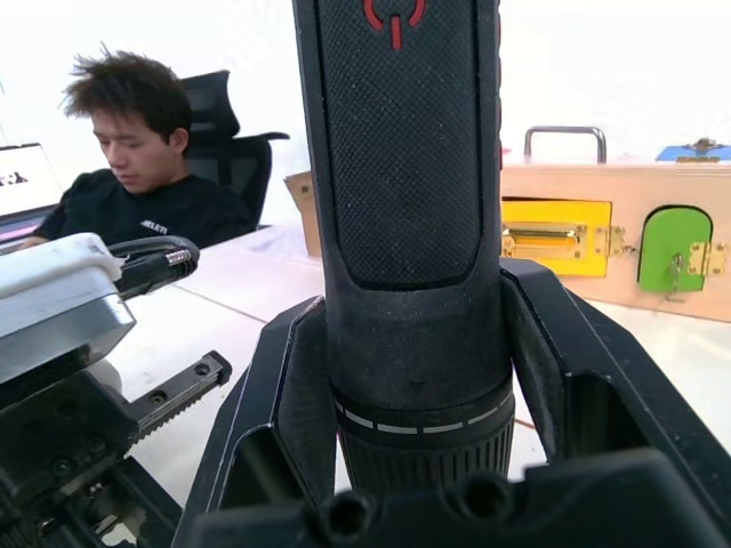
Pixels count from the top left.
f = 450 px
Input: Checking: how far is the person @ (x=142, y=161) from my camera right now (centimetres)? Return JSON.
Output: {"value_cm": 93.4}
Input: Checking: how far is the point at (x=93, y=74) from my camera right now (centimetres)? Return JSON.
Output: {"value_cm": 85.6}
Input: Checking: how far is the point at (x=134, y=105) from my camera right now (centimetres)? Return JSON.
Output: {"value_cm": 87.1}
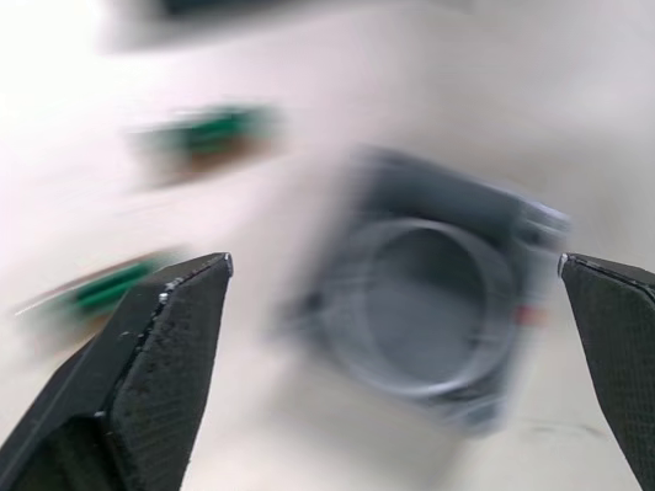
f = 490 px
Input: Checking: how far is the point at (x=181, y=175) from my camera right now (centimetres)? Return JSON.
Output: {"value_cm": 23.3}
Input: Checking: how far is the point at (x=482, y=428) from my camera right now (centimetres)? Return JSON.
Output: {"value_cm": 16.7}
Input: Checking: how far is the point at (x=155, y=10) from my camera right now (centimetres)? Return JSON.
Output: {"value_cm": 28.7}
